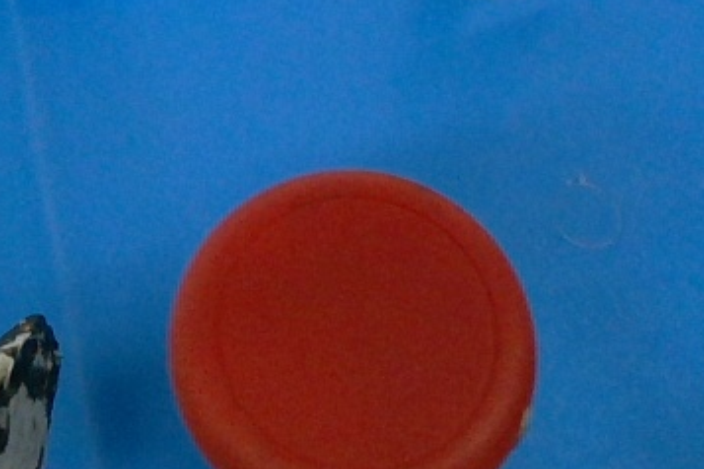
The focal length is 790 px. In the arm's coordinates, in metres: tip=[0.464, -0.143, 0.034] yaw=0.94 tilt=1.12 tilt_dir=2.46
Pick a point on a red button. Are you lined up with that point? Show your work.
Red button: at (355, 351)
Spot straight below the gripper: (391, 341)
Offset right in the image ~ -0.007 m
Offset up in the image ~ -0.008 m
Image right, in the arm's axes = (cos(yaw), sin(yaw)) = (cos(0.94), sin(0.94)) = (0.590, 0.808)
Image up, in the arm's axes = (-sin(yaw), cos(yaw)) = (-0.808, 0.590)
Move = offset right * image right + offset up * image up = -0.007 * (0.590, 0.808) + (-0.008) * (-0.808, 0.590) = (0.002, -0.010) m
Goal = tip + move = (0.464, -0.143) + (0.002, -0.010) = (0.466, -0.153) m
Length of the move = sqrt(0.002**2 + (-0.010)**2) = 0.010 m
Lined up (within 0.02 m)? 0.010 < 0.02, so yes
